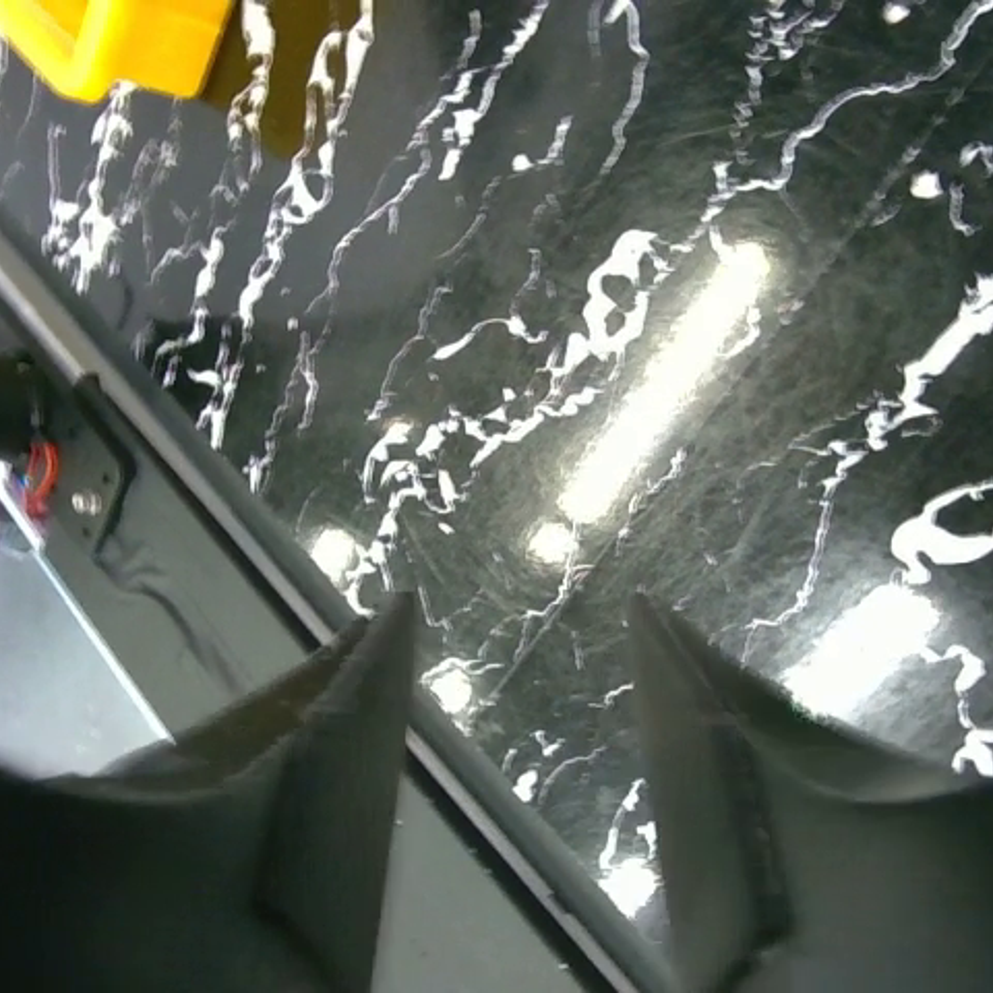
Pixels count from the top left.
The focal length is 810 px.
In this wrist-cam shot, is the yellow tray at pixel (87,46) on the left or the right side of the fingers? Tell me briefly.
Should be left.
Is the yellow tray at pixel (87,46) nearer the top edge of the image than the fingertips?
Yes.
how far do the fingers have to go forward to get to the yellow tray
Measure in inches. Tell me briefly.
Looks like 10.4 in.
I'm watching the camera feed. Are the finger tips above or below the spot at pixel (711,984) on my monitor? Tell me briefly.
The finger tips appear above the spot at pixel (711,984) in the image.
